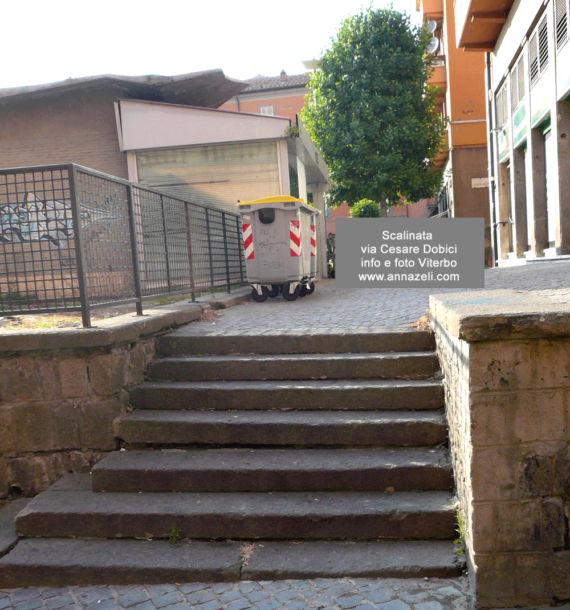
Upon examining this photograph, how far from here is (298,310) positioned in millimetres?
7348

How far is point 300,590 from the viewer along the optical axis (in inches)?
116

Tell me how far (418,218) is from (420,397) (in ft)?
4.77

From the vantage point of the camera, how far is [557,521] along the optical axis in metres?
2.81

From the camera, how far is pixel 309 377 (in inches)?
176

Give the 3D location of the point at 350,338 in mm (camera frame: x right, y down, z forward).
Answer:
(548, 275, 4777)

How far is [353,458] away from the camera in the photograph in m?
3.72

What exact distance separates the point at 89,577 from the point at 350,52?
22.8 meters

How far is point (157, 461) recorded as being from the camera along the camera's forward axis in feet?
12.7

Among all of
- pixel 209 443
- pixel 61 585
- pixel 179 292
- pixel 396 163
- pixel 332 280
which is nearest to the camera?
pixel 61 585

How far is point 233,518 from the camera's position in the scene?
339 centimetres

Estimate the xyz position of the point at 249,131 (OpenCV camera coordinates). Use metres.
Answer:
(-0.73, -3.60, 11.88)

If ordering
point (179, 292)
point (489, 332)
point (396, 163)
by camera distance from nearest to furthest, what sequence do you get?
point (489, 332) → point (179, 292) → point (396, 163)

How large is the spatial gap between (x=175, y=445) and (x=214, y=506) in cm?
73

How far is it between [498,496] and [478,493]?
10 cm

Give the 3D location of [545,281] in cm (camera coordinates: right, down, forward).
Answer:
(261, -23, 574)

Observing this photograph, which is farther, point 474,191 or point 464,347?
point 474,191

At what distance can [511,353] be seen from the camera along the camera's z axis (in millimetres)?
2760

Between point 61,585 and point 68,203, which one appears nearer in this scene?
point 61,585

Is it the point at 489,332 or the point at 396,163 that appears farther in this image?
the point at 396,163

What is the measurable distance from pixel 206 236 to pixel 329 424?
4.46 meters

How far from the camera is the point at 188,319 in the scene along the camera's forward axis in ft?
19.2

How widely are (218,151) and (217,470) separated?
9.66 meters
